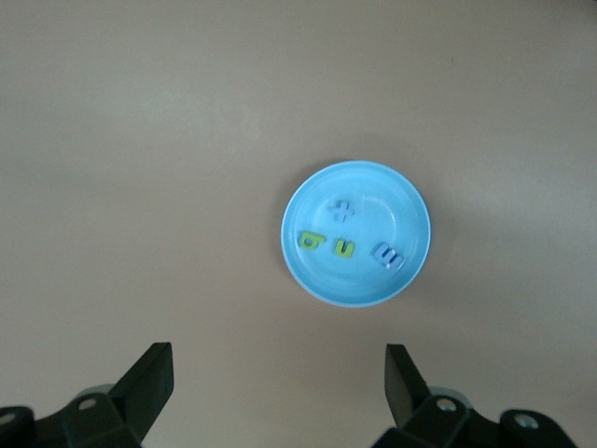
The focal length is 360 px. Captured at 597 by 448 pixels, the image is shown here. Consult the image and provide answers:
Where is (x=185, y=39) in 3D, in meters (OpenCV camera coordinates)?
(-0.153, -0.247, 0.471)

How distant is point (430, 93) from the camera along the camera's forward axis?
1.556 ft

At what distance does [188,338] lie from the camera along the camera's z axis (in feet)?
1.80

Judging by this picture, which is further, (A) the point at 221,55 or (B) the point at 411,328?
(B) the point at 411,328

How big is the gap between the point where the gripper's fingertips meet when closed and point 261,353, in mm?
409

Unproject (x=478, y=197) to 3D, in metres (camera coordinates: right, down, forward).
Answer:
(0.244, -0.042, 0.497)

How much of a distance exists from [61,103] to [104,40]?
104 mm

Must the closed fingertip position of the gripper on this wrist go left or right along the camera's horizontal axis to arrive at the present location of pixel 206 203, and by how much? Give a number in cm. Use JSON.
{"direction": "left", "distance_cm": 12.3}

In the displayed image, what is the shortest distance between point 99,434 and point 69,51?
21.65 inches

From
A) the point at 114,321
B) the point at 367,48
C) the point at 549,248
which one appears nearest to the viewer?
the point at 367,48

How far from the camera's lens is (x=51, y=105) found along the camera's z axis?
1.611ft

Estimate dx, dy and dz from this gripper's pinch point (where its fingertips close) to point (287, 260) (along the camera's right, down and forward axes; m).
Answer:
(-0.008, -0.018, 0.329)

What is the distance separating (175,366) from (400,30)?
577 mm

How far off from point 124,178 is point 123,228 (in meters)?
0.07

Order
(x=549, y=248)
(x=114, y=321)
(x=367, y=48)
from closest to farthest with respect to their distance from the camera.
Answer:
(x=367, y=48) → (x=549, y=248) → (x=114, y=321)

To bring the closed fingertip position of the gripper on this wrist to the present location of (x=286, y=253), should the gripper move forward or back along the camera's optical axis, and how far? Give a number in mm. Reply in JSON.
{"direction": "forward", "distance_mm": 331}

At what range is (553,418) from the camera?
0.56 m

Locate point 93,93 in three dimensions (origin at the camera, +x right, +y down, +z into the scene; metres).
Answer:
(-0.282, -0.182, 0.487)

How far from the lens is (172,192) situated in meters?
0.51

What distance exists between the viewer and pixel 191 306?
53.9cm

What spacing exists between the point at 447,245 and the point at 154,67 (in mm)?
469

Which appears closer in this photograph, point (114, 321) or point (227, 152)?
point (227, 152)

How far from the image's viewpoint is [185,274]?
1.740ft

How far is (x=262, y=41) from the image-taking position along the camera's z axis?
0.47 m

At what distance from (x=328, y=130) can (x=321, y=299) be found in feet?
0.76

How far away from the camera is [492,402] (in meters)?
0.55

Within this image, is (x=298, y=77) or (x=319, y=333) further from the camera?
(x=319, y=333)
